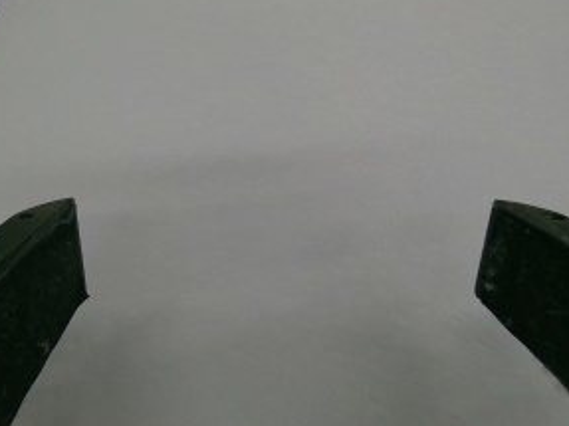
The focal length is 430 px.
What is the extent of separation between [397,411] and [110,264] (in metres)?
0.093

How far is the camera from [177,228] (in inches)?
5.55

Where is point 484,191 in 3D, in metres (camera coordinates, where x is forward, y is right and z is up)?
(0.157, 0.068, 0.008)

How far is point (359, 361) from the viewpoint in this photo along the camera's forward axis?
0.122m

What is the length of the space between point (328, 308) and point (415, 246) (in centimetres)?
3.6

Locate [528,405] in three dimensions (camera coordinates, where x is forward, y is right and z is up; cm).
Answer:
(11.9, 6.3, -5.0)

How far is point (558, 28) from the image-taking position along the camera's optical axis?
21.0cm

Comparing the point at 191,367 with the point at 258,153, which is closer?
the point at 191,367

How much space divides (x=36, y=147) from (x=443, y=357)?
0.156 m

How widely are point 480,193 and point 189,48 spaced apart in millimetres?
135

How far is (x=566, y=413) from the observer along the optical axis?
11.9 cm

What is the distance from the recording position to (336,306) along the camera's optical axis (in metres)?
0.130

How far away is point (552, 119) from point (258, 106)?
0.373 feet

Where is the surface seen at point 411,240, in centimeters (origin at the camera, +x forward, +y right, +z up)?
(14.4, 4.0, -0.9)

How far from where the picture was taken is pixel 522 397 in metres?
0.120

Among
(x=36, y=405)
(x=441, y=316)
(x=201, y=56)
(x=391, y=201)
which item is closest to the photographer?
(x=36, y=405)

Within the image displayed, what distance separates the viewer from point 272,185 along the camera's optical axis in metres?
0.153

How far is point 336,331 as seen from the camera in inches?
4.96

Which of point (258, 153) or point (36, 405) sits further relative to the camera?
point (258, 153)

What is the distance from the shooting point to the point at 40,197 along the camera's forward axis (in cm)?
14.3

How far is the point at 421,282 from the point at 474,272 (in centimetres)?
1.7

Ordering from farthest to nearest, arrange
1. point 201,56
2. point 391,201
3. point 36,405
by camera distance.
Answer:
point 201,56 > point 391,201 > point 36,405

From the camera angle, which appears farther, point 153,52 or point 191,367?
point 153,52
